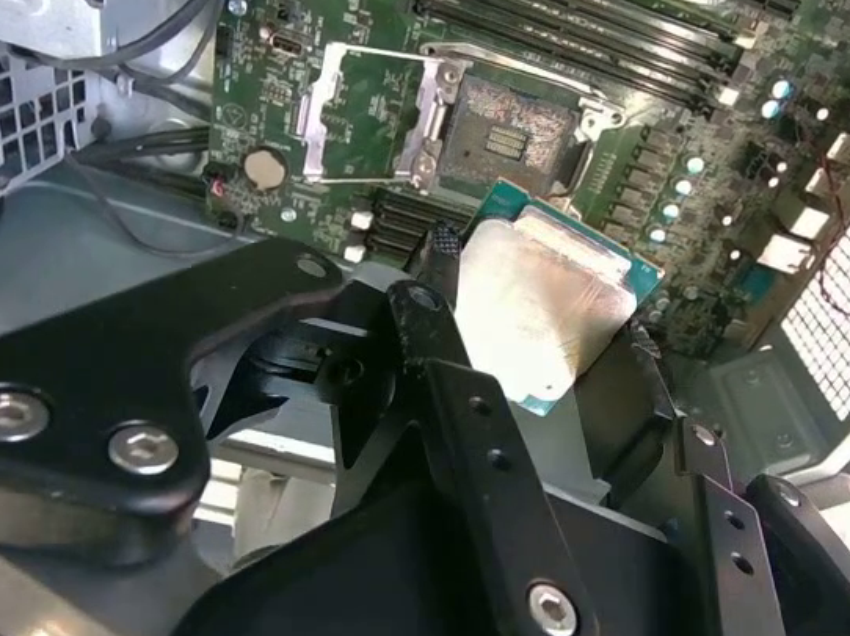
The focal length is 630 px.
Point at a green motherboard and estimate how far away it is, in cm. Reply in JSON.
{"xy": [654, 101], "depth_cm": 29.6}
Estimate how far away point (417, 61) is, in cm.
28.9
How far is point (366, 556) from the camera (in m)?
0.07
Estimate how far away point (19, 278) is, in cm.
26.0
